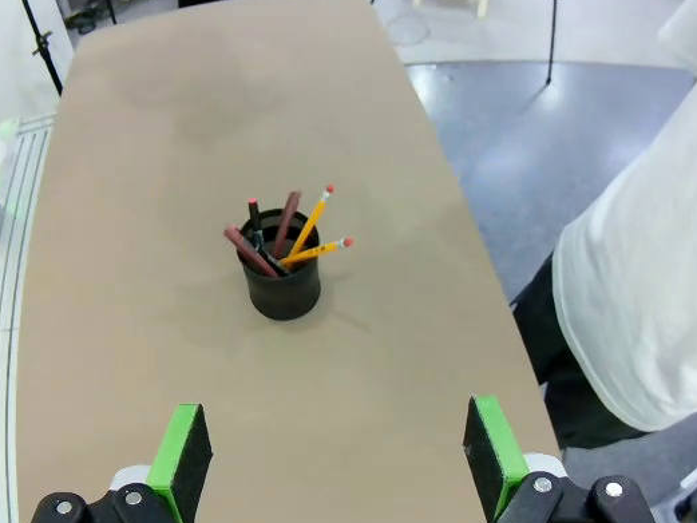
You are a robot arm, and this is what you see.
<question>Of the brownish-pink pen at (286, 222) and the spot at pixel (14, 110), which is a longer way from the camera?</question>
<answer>The spot at pixel (14, 110)</answer>
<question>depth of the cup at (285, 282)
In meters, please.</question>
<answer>0.47 m</answer>
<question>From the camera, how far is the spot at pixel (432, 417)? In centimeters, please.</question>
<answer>48 cm</answer>
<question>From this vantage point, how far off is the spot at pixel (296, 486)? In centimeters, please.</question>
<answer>44 cm</answer>
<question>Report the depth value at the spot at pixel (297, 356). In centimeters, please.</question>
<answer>51 cm</answer>
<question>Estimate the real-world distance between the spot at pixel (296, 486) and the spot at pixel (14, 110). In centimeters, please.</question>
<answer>198 cm</answer>
